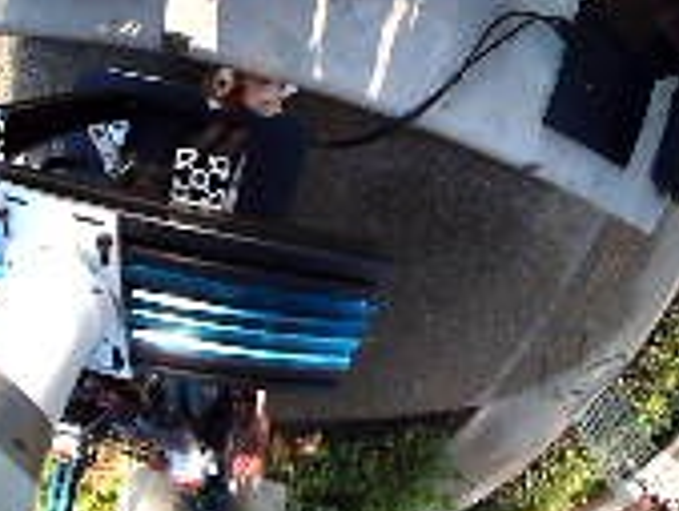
Input: how far away is point 628,291 from the camera in this shot
Options: 0.2 m | 0.5 m | 0.9 m | 1.8 m
Output: 1.8 m
Input: Could you figure out which of point 544,259 and point 620,344 is farther away?
Options: point 620,344 | point 544,259
Output: point 620,344
Input: Which is closer: point 166,271, point 572,404?
Options: point 166,271 | point 572,404
Output: point 166,271
